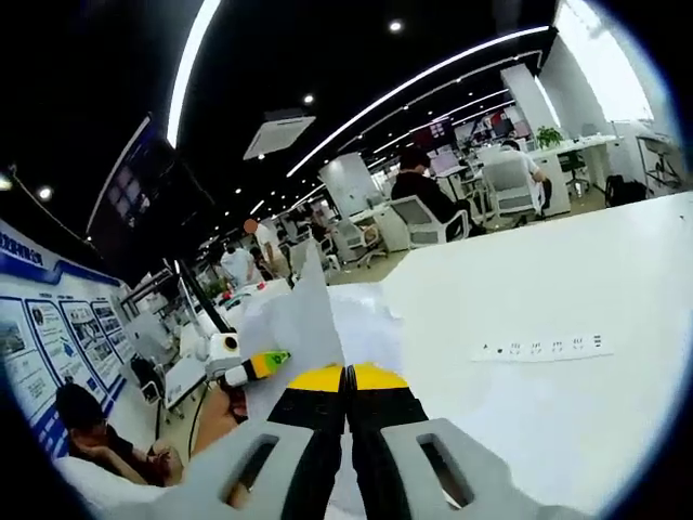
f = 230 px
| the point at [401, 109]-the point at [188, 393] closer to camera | The point at [188, 393] |
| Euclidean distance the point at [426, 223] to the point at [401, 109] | 4.22 m |
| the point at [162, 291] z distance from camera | 3.54 m |
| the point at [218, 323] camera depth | 0.69 m |
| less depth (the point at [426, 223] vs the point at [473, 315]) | The point at [473, 315] |
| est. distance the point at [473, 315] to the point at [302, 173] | 5.72 m |
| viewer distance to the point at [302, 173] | 5.44 m |
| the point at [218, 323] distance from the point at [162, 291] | 4.40 m |
